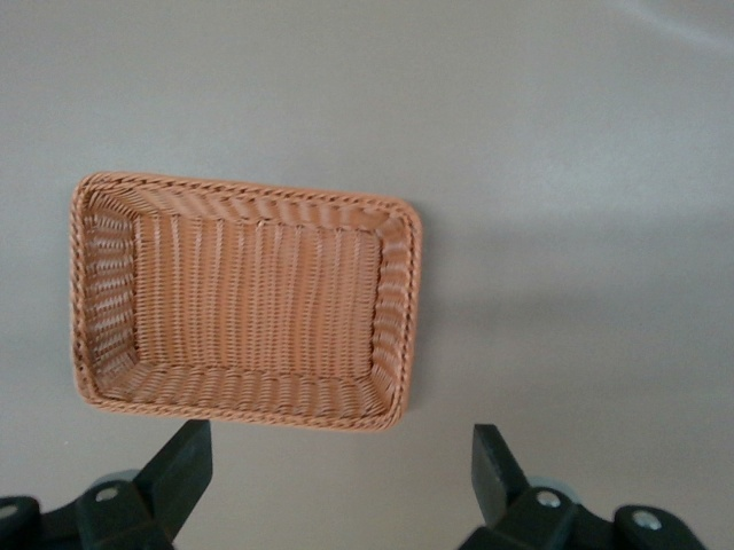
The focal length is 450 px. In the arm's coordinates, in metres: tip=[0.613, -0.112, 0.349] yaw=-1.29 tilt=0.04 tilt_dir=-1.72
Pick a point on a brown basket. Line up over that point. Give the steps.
Brown basket: pixel (248, 303)
Going straight down, the gripper lands at: (350, 303)
Error right in the image ~ -0.116 m
Error up in the image ~ 0.002 m
Image right, in the arm's axes = (cos(yaw), sin(yaw)) = (cos(-1.29), sin(-1.29)) = (0.277, -0.961)
Image up, in the arm's axes = (-sin(yaw), cos(yaw)) = (0.961, 0.277)
Move = error right * image right + error up * image up = -0.116 * (0.277, -0.961) + 0.002 * (0.961, 0.277) = (-0.030, 0.112) m
Goal = tip + move = (0.613, -0.112) + (-0.030, 0.112) = (0.583, 0.000) m
Distance to move = sqrt((-0.030)**2 + 0.112**2) = 0.116 m
Lined up already (within 0.02 m)? 0.116 >= 0.02, so no
